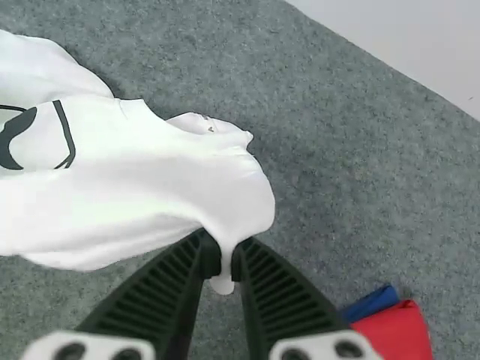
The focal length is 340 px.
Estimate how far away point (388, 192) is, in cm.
38.9
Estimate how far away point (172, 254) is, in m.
0.113
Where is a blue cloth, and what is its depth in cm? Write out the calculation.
Position in the image: (371, 301)
Edges: (365, 296), (373, 312)
Size in the image = sqrt((373 - 365)**2 + (312 - 296)**2) = 18 px
Physical size ~ 1.8 cm
Distance from the camera = focal length * physical size / size in the image = 340 * 1.8 / 18 = 34.0 cm
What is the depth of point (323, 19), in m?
0.384
